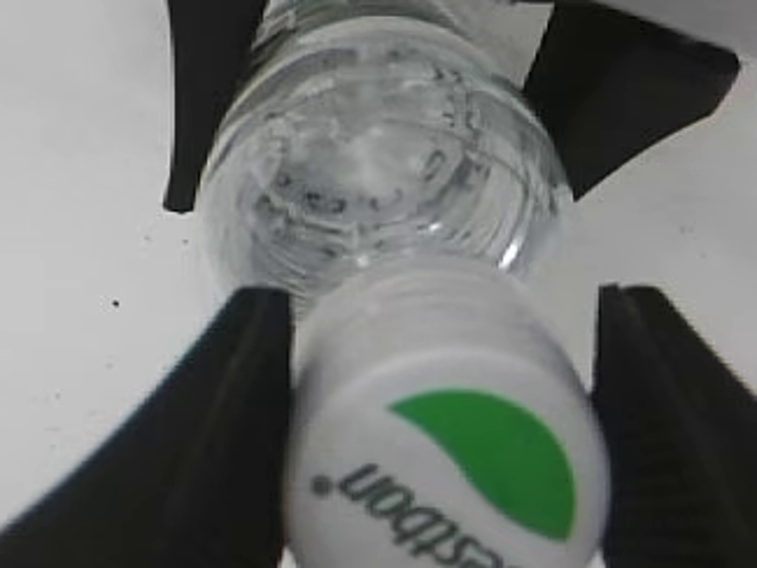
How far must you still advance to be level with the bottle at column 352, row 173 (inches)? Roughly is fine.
Close to 2 in.

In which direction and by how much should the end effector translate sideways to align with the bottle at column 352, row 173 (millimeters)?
From here, 13 mm left.

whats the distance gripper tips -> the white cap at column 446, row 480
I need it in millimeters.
The white cap at column 446, row 480 is 22 mm away.

